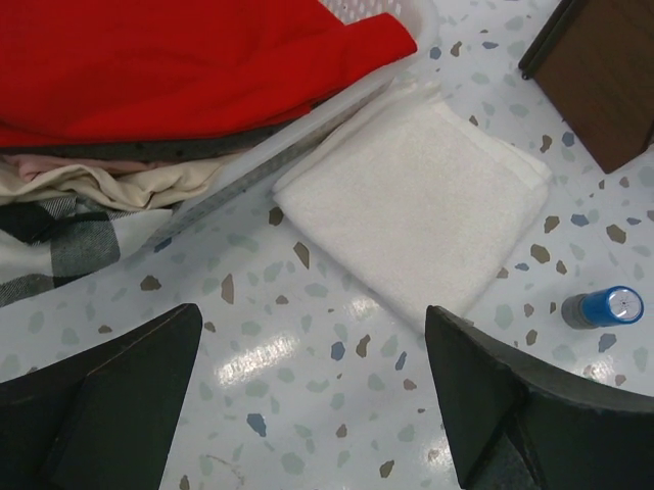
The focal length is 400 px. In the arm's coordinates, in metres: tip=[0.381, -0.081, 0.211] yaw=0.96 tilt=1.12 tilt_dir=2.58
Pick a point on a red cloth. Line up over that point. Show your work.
Red cloth: at (96, 70)
Going straight down, the gripper lands at: (342, 341)
Error right in the picture ≈ -0.124 m
Error up in the picture ≈ 0.135 m
Picture right, in the arm's axes = (cos(yaw), sin(yaw)) = (cos(0.96), sin(0.96)) = (0.574, 0.819)
Picture up, in the arm's axes = (-sin(yaw), cos(yaw)) = (-0.819, 0.574)
Move = error right × picture right + error up × picture up = -0.124 × (0.574, 0.819) + 0.135 × (-0.819, 0.574) = (-0.182, -0.024) m
Goal = tip + move = (0.381, -0.081) + (-0.182, -0.024) = (0.199, -0.105) m
Length of the move = √((-0.182)² + (-0.024)²) = 0.184 m
Lined up before moving (within 0.02 m)? 0.184 ≥ 0.02, so no
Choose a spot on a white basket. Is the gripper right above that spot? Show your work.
White basket: at (271, 150)
Going straight down, the gripper lands at: (342, 341)
Error right in the picture ≈ -0.042 m
Error up in the picture ≈ 0.123 m
Picture right, in the arm's axes = (cos(yaw), sin(yaw)) = (cos(0.96), sin(0.96)) = (0.574, 0.819)
Picture up, in the arm's axes = (-sin(yaw), cos(yaw)) = (-0.819, 0.574)
Move = error right × picture right + error up × picture up = -0.042 × (0.574, 0.819) + 0.123 × (-0.819, 0.574) = (-0.125, 0.036) m
Goal = tip + move = (0.381, -0.081) + (-0.125, 0.036) = (0.256, -0.045) m
Length of the move = √((-0.125)² + 0.036²) = 0.130 m
Lined up (within 0.02 m)? 0.130 ≥ 0.02, so no
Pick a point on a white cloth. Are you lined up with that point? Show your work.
White cloth: at (416, 199)
Going straight down, the gripper lands at: (342, 341)
Error right in the picture ≈ 0.065 m
Error up in the picture ≈ 0.115 m
Picture right, in the arm's axes = (cos(yaw), sin(yaw)) = (cos(0.96), sin(0.96)) = (0.574, 0.819)
Picture up, in the arm's axes = (-sin(yaw), cos(yaw)) = (-0.819, 0.574)
Move = error right × picture right + error up × picture up = 0.065 × (0.574, 0.819) + 0.115 × (-0.819, 0.574) = (-0.057, 0.119) m
Goal = tip + move = (0.381, -0.081) + (-0.057, 0.119) = (0.324, 0.038) m
Length of the move = √((-0.057)² + 0.119²) = 0.132 m
Lined up (within 0.02 m)? 0.132 ≥ 0.02, so no
